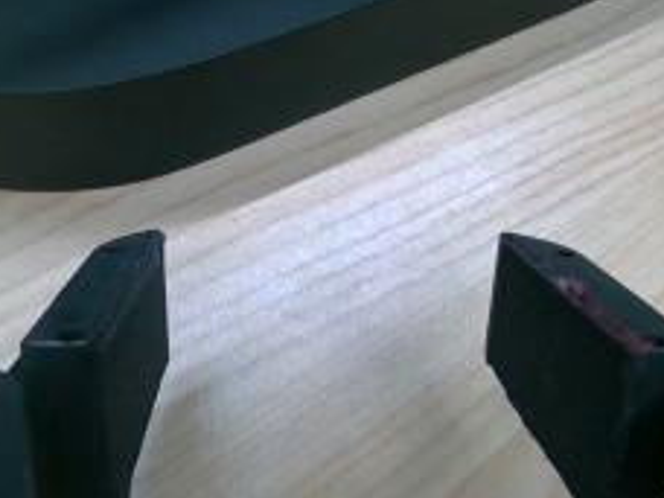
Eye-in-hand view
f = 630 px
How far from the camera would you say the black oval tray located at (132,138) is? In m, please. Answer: 0.122 meters
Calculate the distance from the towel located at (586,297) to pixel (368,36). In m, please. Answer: not in view
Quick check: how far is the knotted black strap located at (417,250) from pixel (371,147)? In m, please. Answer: no knotted black strap in this image
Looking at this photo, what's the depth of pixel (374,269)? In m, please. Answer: 0.130 meters
